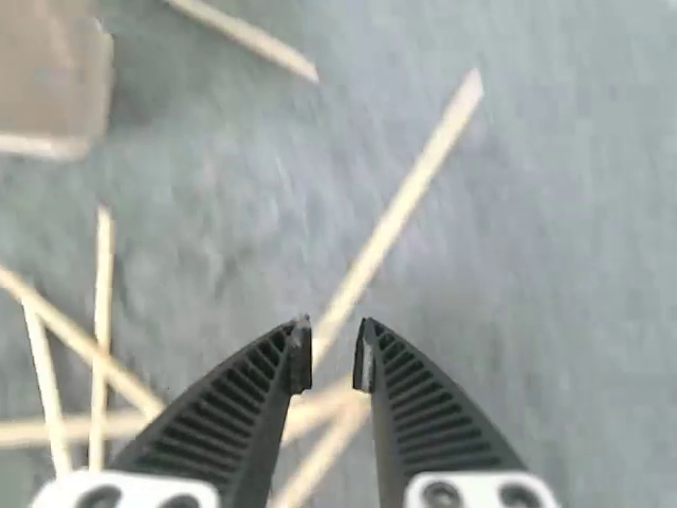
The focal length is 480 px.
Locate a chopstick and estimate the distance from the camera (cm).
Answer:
(402, 202), 24.6 cm
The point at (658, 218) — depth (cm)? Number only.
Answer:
28.1
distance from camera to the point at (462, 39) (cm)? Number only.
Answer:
27.8
